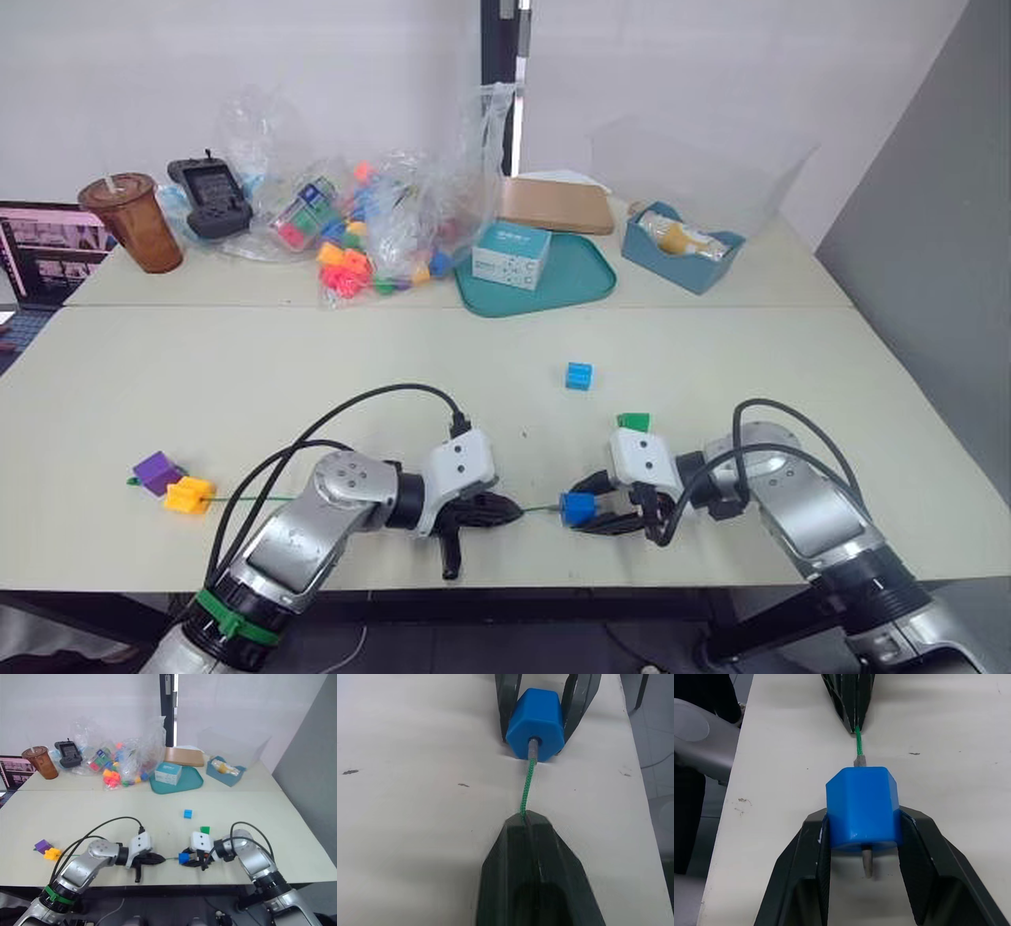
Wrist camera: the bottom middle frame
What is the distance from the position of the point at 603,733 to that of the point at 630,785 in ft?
0.144

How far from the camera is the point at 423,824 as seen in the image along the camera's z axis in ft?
0.327

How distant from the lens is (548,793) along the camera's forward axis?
0.371 ft

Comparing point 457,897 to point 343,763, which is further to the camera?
point 343,763

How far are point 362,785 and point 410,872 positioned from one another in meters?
0.057

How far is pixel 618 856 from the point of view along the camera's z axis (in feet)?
0.323

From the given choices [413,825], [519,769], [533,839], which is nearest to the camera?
[533,839]

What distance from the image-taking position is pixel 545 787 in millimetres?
115

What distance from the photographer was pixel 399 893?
0.275 ft

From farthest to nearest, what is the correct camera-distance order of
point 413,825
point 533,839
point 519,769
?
point 519,769 > point 413,825 > point 533,839

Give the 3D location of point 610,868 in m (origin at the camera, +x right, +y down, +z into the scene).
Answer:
(0.048, 0.032, 0.095)

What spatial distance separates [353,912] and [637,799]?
0.145m

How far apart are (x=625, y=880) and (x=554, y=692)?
0.102m

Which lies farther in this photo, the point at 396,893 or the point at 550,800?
the point at 550,800

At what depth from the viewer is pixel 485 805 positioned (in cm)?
10.7

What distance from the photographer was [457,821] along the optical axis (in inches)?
4.00

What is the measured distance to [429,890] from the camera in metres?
0.085

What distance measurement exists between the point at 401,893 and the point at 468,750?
0.269 ft

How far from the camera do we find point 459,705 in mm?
148

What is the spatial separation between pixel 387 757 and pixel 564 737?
0.339ft

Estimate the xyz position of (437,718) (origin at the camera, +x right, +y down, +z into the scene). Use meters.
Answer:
(-0.046, -0.054, 0.139)

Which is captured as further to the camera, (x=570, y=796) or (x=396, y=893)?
(x=570, y=796)

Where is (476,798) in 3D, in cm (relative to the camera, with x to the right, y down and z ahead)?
(-1.5, 0.0, 10.9)
